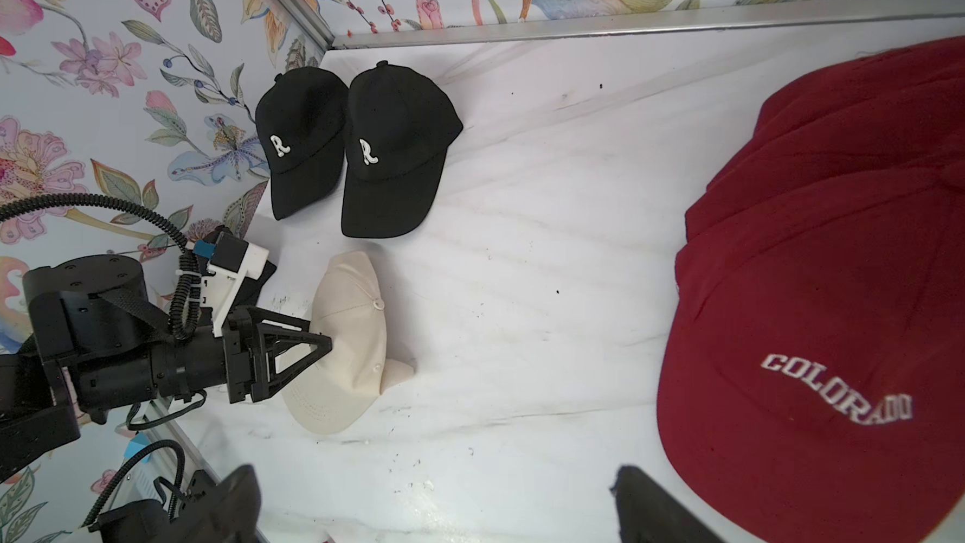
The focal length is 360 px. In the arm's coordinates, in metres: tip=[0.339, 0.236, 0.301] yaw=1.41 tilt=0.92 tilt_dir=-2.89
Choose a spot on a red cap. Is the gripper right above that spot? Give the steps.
Red cap: pixel (814, 394)
Spot straight below the gripper: (582, 445)
Error right in the image: about 0.145 m
Error up in the image: about 0.033 m
Image right, in the arm's axes = (cos(yaw), sin(yaw)) = (cos(1.41), sin(1.41)) = (0.160, 0.987)
Image up, in the arm's axes = (-sin(yaw), cos(yaw)) = (-0.987, 0.160)
Move = error right * image right + error up * image up = 0.145 * (0.160, 0.987) + 0.033 * (-0.987, 0.160) = (-0.009, 0.148) m
Goal = tip + move = (0.339, 0.236) + (-0.009, 0.148) = (0.330, 0.384) m
Distance to move = sqrt((-0.009)^2 + 0.148^2) = 0.148 m
Lined up (within 0.02 m)? 0.148 >= 0.02, so no
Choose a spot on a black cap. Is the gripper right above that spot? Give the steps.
Black cap: pixel (401, 118)
Spot straight below the gripper: (582, 445)
Error right in the image: about -0.155 m
Error up in the image: about 0.343 m
Image right, in the arm's axes = (cos(yaw), sin(yaw)) = (cos(1.41), sin(1.41)) = (0.160, 0.987)
Image up, in the arm's axes = (-sin(yaw), cos(yaw)) = (-0.987, 0.160)
Move = error right * image right + error up * image up = -0.155 * (0.160, 0.987) + 0.343 * (-0.987, 0.160) = (-0.363, -0.098) m
Goal = tip + move = (0.339, 0.236) + (-0.363, -0.098) = (-0.024, 0.138) m
Distance to move = sqrt((-0.363)^2 + (-0.098)^2) = 0.376 m
Lined up (within 0.02 m)? 0.376 >= 0.02, so no
